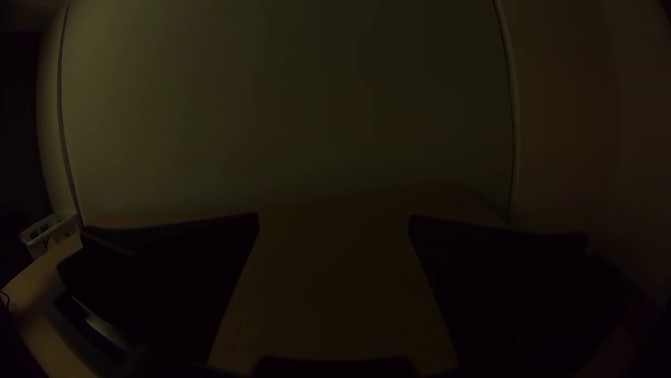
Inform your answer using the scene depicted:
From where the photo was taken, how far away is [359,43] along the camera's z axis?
20.80 inches

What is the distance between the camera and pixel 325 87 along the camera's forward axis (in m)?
0.55

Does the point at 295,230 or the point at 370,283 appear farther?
the point at 295,230

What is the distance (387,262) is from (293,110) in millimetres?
408

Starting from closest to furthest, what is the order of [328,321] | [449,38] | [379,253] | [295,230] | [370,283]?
[328,321]
[370,283]
[379,253]
[295,230]
[449,38]

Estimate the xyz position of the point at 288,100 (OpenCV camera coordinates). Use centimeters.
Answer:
(-11.0, -14.3, 56.0)

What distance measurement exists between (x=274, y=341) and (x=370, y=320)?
0.331 ft

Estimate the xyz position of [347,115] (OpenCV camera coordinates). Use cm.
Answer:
(3.2, -10.7, 56.8)

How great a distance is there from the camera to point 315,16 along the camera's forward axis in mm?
511

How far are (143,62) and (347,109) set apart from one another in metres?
0.64

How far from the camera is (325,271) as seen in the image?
30.2cm

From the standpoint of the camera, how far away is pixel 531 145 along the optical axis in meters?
0.54

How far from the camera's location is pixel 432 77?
1.792 feet

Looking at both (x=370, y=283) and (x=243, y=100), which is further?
(x=243, y=100)

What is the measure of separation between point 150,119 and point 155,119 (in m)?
0.02

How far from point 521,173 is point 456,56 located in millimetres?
418

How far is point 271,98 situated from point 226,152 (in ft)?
0.61

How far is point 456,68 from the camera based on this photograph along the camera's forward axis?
539 millimetres

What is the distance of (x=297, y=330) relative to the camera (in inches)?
7.92

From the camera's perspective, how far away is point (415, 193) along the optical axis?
1.700 feet

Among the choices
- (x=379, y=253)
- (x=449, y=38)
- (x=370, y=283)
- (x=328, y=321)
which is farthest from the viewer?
(x=449, y=38)

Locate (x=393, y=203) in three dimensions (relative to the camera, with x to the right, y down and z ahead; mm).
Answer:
(124, 92, 490)
